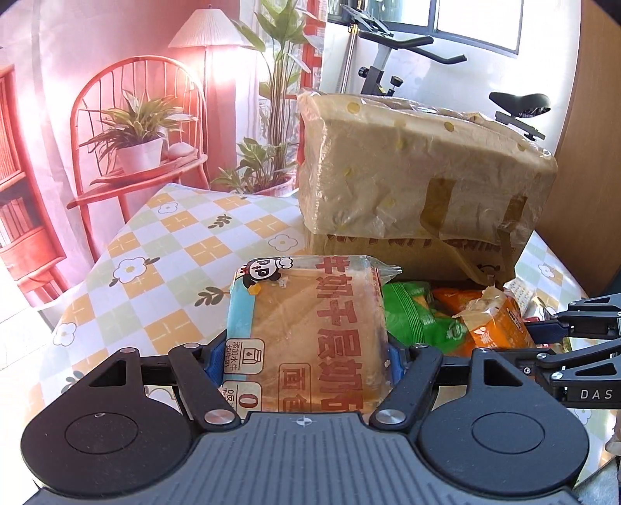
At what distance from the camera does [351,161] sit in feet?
0.80

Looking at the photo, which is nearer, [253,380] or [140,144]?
[253,380]

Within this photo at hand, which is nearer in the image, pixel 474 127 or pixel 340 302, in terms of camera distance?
pixel 340 302

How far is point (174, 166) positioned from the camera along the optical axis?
0.77 metres

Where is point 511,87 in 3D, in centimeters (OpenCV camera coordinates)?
(86.8, -74.4, 82.7)

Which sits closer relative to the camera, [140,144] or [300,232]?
[300,232]

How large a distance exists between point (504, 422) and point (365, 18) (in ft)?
4.64

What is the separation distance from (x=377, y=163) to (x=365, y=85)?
1130 mm

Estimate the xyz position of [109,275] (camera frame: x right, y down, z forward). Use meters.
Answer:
(-0.292, 0.018, 0.358)

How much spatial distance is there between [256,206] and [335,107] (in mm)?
323

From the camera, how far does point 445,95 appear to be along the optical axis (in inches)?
43.26

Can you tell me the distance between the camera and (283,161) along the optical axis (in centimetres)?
108.4

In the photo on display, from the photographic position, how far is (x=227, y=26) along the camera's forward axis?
61.0cm

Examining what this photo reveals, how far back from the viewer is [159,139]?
0.69 m

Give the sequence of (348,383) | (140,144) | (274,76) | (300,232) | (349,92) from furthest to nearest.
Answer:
(349,92)
(274,76)
(140,144)
(300,232)
(348,383)

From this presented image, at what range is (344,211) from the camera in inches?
10.88

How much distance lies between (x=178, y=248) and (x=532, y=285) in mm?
595

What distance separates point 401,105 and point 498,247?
245mm

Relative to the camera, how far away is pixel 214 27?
23.11 inches

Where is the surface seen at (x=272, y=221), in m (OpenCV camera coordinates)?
(-0.058, -0.071, 0.484)

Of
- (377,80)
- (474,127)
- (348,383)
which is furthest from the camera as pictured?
(377,80)

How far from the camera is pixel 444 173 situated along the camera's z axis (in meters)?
0.25

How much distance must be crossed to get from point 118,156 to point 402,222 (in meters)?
0.75
